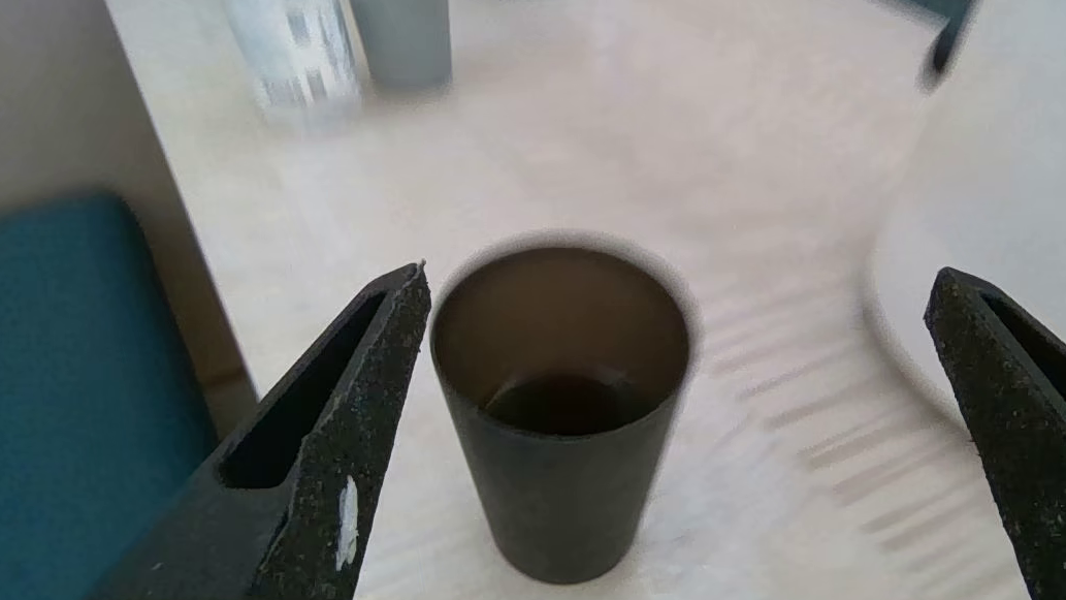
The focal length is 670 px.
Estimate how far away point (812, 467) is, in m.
0.304
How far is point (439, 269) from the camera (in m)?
0.379
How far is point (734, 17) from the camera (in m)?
0.648
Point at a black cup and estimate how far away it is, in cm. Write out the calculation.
Location: (561, 343)
Edge pixels: (528, 245), (629, 547)
Apparent size = √((629 − 528)² + (547 − 245)²) = 318 px
Physical size ≈ 11.8 cm
Distance from the camera = focal length × physical size ÷ apparent size = 670 × 11.8 ÷ 318 = 24.9 cm
